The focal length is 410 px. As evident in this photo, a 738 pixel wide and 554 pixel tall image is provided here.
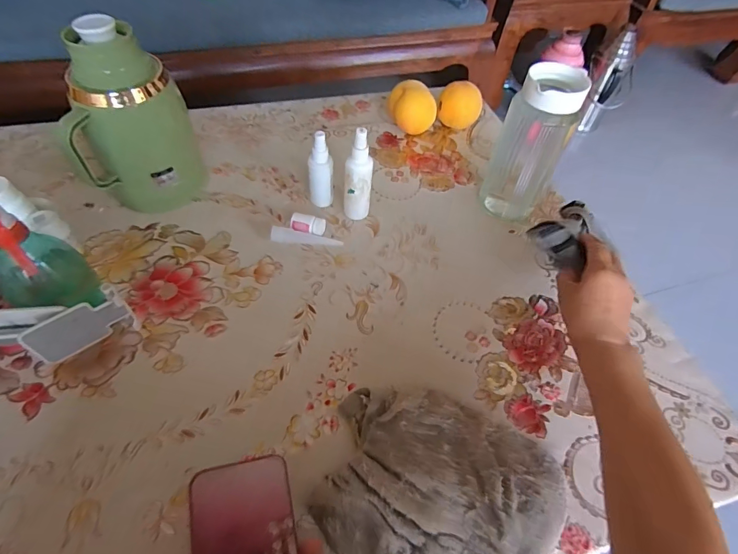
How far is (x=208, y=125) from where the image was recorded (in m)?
0.731

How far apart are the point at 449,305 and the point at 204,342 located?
30.2cm

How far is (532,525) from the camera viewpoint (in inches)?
14.36

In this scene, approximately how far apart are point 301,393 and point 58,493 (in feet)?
0.769

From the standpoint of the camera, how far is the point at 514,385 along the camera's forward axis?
47.2cm

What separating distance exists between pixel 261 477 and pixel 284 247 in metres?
0.302

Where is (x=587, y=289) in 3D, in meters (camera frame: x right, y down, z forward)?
(0.225, 0.013, 0.421)

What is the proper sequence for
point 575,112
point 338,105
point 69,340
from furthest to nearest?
point 338,105 → point 575,112 → point 69,340

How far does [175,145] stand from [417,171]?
1.219 feet

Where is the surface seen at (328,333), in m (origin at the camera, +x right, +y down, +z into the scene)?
(-0.049, 0.068, 0.491)

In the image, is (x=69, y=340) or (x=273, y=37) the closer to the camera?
(x=69, y=340)

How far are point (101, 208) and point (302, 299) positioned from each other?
34.1 cm

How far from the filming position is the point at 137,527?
365 millimetres

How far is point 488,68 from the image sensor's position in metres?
1.569

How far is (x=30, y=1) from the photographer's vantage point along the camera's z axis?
129.4cm

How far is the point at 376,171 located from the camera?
684mm

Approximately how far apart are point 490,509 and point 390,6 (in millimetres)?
1543

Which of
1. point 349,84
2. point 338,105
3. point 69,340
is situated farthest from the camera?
point 349,84

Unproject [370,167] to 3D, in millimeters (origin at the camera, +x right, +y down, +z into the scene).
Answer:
(2, -146, 546)

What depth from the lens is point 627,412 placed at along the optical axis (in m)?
0.340

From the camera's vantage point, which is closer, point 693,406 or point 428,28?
point 693,406

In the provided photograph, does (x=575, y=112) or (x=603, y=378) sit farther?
(x=575, y=112)

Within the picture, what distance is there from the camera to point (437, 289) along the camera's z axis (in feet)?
1.768
